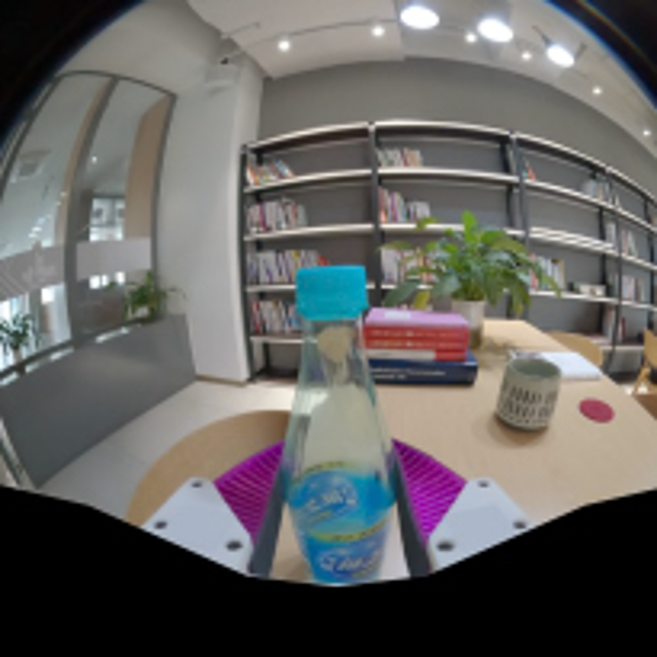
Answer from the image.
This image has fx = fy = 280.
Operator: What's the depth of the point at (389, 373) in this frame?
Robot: approximately 0.52 m
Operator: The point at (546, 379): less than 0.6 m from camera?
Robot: yes
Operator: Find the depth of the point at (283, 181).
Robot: approximately 1.90 m
